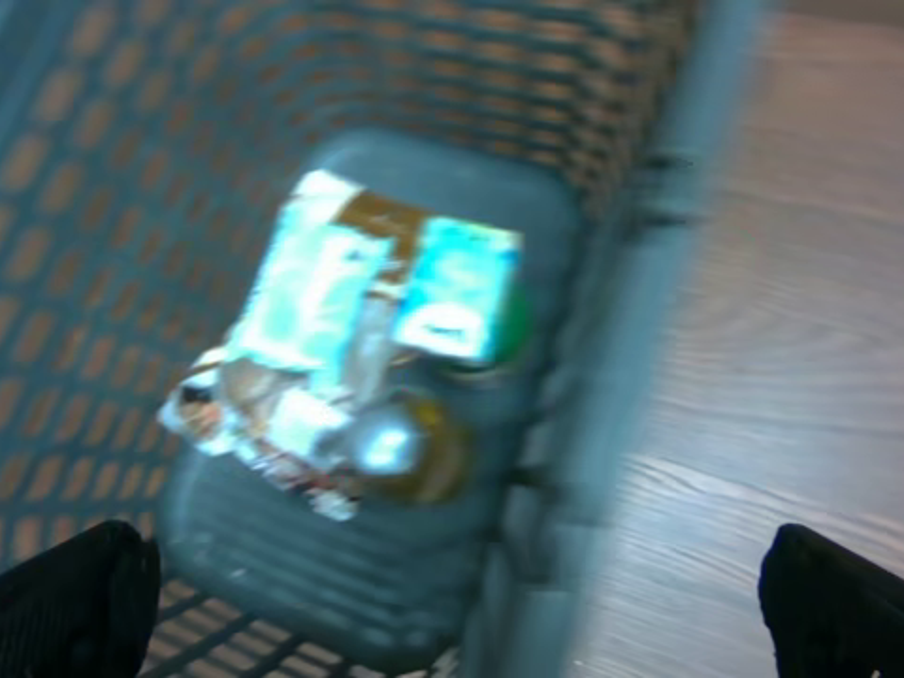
### Side offset from my fingertips to the basket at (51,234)? [millimeters] No need to be exact.
190 mm left, approximately.

### Would the basket remain out ahead of the end effector after it moves 400 mm forward?
No.

